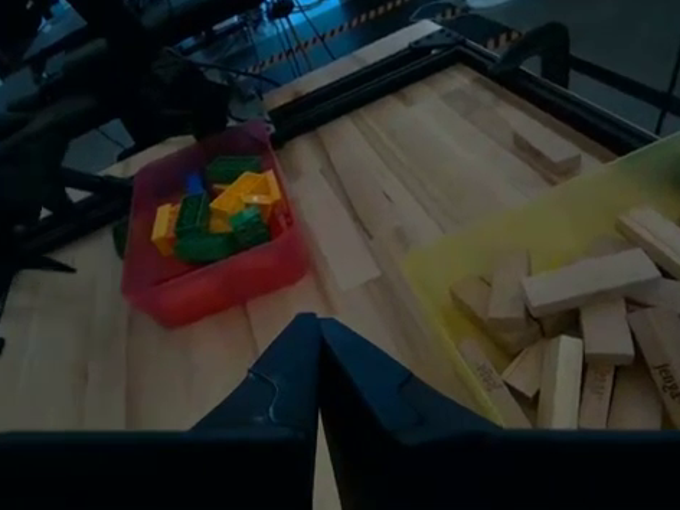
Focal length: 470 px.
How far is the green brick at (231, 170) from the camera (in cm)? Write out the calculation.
Actual span ≈ 7.0 cm
Edge pixels: (206, 170), (261, 170)
Span in pixels = 261 - 206 = 55 px
Distance from the camera = focal length · actual span / span in pixels = 470 · 7.0 / 55 = 59.8 cm
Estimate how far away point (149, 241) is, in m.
0.556
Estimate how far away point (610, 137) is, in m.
0.445
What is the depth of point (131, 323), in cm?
52.0
